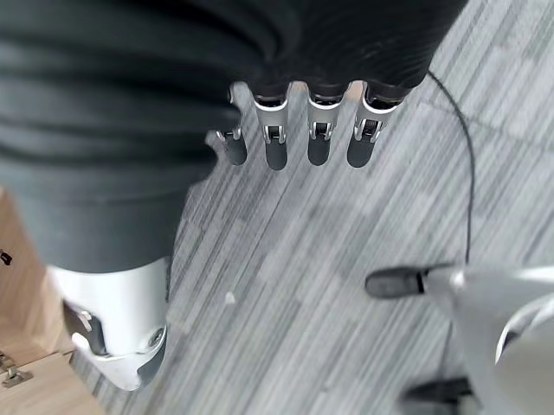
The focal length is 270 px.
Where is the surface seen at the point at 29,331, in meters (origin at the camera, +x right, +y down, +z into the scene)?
(-0.625, 0.296, 0.720)

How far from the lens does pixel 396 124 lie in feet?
1.906

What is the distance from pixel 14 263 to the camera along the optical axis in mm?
743

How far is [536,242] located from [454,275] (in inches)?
11.76

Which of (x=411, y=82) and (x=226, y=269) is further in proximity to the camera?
(x=226, y=269)

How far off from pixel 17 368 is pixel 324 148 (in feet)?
2.740

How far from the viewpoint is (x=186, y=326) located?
692 millimetres

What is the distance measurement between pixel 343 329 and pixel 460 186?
0.389 m

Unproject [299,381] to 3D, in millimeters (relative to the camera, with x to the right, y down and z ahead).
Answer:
(82, 370, 626)

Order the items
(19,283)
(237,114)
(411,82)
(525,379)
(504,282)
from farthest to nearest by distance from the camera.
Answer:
(19,283) → (504,282) → (525,379) → (411,82) → (237,114)

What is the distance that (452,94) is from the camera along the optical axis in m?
0.556

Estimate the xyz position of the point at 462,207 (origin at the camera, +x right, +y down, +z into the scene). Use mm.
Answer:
(404, -26, 554)

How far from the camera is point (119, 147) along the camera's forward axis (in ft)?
0.175

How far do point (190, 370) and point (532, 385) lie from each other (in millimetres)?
688

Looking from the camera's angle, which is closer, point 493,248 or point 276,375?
point 493,248

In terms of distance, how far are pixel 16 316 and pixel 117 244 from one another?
3.162 ft

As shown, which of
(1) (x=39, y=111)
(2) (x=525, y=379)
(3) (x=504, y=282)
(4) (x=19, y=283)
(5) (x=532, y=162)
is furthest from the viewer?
(4) (x=19, y=283)

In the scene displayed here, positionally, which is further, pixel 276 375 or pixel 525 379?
pixel 276 375

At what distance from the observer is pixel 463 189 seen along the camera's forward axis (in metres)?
0.553

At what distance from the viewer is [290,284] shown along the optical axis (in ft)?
2.076

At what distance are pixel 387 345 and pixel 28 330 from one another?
0.903 m

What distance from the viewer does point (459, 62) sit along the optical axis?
1.813 feet

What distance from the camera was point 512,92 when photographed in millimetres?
533
